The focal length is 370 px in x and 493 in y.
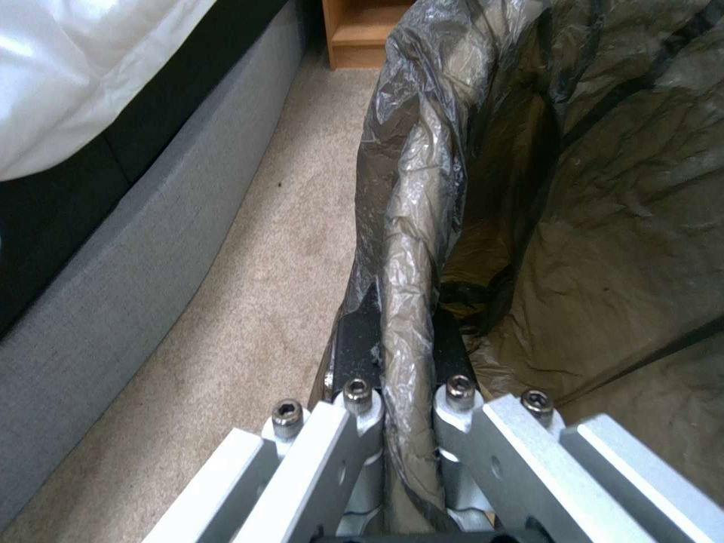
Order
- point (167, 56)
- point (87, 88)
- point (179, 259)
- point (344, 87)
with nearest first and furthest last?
point (87, 88), point (167, 56), point (179, 259), point (344, 87)

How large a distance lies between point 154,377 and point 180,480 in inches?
6.38

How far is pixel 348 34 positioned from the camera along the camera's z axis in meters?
1.153

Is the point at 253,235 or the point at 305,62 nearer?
the point at 253,235

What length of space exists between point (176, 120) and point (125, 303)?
254 mm

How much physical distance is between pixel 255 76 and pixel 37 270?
0.553 meters

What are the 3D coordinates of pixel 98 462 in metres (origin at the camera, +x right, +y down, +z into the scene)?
(-0.418, 0.226, 0.582)

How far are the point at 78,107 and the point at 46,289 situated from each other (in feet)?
0.636

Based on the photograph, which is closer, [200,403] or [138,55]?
[138,55]

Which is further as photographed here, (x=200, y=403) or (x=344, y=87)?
(x=344, y=87)

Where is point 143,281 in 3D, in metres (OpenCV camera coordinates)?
(-0.364, 0.011, 0.615)

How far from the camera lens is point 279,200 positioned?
85.4 centimetres

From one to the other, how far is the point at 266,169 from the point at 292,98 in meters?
0.245

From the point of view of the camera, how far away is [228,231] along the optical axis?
809mm

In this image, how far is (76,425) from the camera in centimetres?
58.8

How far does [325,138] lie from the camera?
96.3 cm

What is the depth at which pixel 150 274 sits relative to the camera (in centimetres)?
62.5

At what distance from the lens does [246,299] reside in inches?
28.26

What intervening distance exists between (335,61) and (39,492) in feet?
3.466

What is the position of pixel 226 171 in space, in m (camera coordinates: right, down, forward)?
(-0.286, -0.162, 0.783)

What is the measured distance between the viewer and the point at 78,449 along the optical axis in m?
0.596

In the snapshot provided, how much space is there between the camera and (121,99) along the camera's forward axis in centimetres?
51.7

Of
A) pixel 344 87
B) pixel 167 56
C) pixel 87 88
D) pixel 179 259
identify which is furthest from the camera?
pixel 344 87
